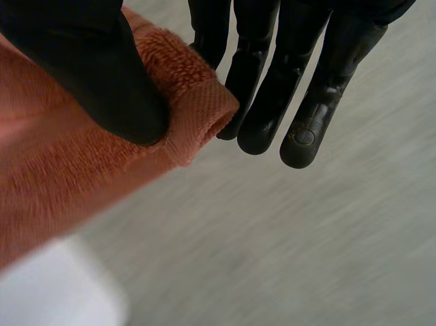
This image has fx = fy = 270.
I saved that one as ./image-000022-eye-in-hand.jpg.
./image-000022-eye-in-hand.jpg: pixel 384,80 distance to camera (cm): 59.8
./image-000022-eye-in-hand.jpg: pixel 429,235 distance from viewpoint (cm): 63.3
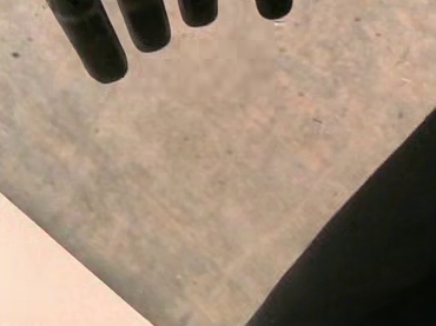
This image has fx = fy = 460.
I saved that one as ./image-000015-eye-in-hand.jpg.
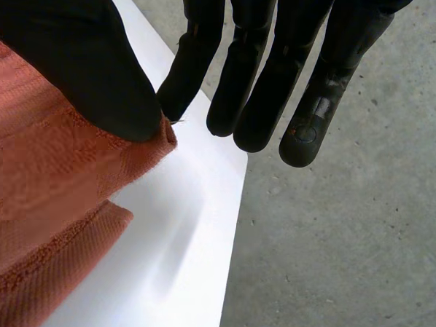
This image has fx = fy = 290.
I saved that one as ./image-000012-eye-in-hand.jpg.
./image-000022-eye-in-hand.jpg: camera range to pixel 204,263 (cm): 60.7
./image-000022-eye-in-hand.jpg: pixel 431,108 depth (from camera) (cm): 60.8
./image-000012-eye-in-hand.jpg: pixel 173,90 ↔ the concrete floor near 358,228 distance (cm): 59.7
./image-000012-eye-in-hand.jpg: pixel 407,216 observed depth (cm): 58.7
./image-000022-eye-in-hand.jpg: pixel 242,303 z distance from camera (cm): 62.0
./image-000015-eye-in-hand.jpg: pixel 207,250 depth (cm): 52.5
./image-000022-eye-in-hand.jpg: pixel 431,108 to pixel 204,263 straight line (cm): 62.7
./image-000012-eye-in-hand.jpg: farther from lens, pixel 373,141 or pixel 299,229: pixel 299,229
